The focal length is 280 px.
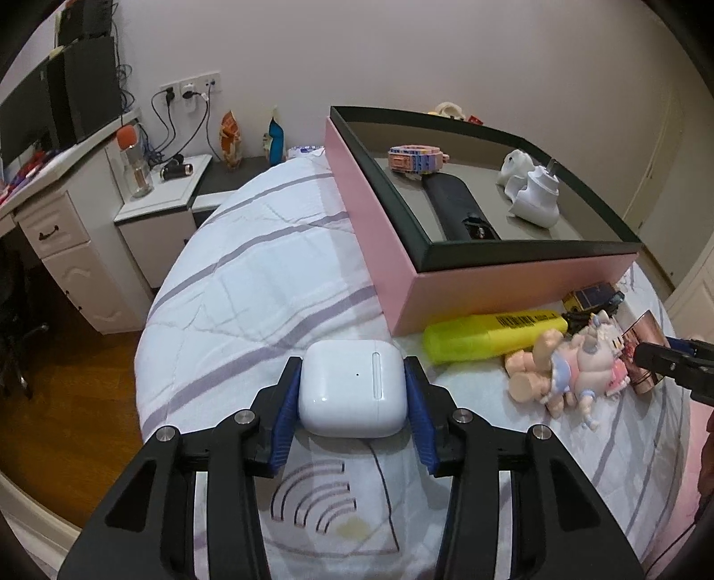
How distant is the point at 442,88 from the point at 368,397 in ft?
4.139

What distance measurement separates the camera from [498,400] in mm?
117

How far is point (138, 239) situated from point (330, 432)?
0.985 metres

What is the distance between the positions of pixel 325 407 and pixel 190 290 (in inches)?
4.26

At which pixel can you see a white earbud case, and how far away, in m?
[353, 393], 0.098 m

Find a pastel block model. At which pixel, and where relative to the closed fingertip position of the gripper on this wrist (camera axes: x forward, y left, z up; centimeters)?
[415,159], offset (9.4, -6.0, 15.7)

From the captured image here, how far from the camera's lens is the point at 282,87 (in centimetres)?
79.7

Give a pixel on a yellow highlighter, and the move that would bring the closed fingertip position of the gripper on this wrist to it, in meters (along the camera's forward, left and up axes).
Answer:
(491,335), offset (-0.004, -0.073, 0.013)

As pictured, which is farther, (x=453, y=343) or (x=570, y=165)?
(x=570, y=165)

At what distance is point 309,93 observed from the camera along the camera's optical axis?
840 millimetres

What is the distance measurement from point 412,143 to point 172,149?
41.68 inches

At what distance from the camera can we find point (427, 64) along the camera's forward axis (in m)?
0.793

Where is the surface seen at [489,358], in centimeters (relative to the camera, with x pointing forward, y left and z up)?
(13.3, -7.6, -3.5)

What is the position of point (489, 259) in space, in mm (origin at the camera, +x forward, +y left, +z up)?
(111, -62, 15)

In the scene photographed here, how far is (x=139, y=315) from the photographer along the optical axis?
812 mm

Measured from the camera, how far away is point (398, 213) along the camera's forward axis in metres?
0.122

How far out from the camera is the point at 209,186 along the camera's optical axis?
808 millimetres

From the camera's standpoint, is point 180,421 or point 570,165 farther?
point 570,165

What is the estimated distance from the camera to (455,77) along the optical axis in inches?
33.14

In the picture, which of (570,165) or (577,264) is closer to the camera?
(577,264)

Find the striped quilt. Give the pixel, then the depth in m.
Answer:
(250, 277), 0.153 m
